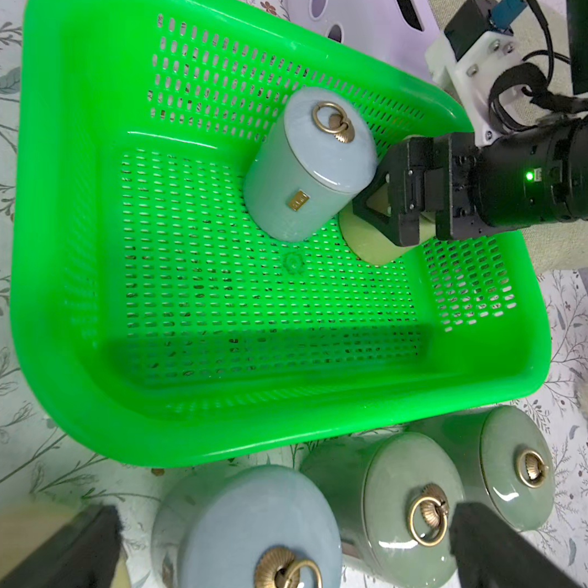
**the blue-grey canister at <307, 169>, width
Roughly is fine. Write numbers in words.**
Three inches.

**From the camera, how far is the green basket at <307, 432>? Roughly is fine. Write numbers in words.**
Seven inches.

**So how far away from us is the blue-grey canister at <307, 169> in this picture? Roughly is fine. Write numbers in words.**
Ten inches.

